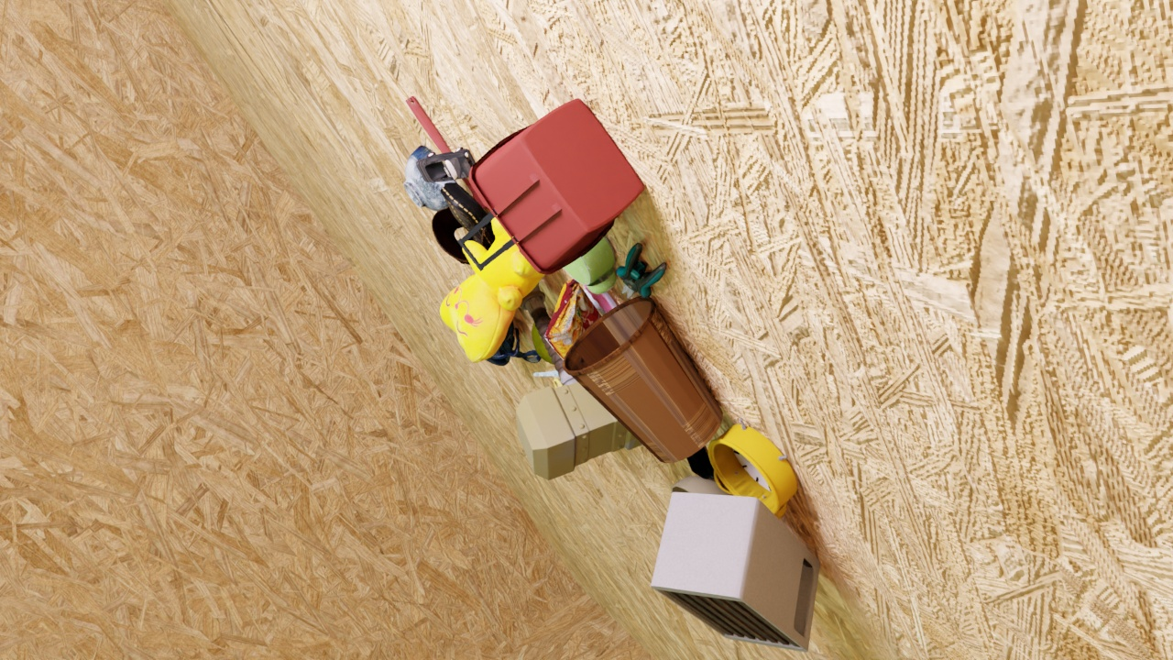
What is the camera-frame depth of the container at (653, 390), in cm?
100.6
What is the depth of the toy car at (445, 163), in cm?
119.7
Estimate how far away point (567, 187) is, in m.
0.818
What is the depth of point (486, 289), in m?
1.148
